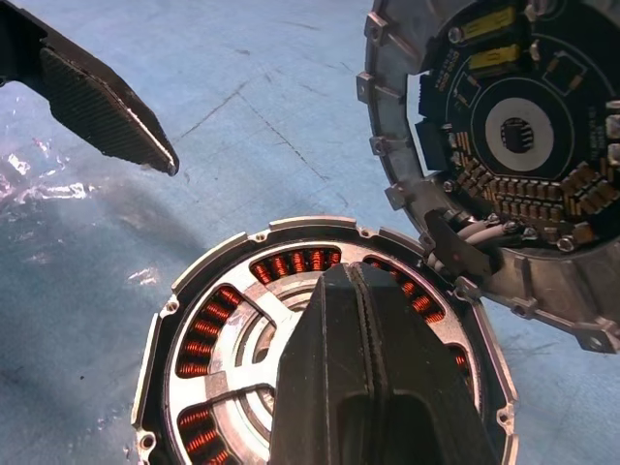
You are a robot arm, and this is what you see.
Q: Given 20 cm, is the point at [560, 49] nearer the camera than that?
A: yes
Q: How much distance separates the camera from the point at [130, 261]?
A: 15.0 cm
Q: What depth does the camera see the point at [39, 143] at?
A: 19.1 cm
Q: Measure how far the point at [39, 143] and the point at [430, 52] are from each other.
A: 19.6 cm
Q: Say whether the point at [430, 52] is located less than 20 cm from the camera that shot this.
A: yes
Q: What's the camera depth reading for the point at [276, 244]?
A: 11.9 cm
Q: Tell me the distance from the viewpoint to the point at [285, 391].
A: 6.6 cm
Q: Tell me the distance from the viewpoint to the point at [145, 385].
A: 9.1 cm
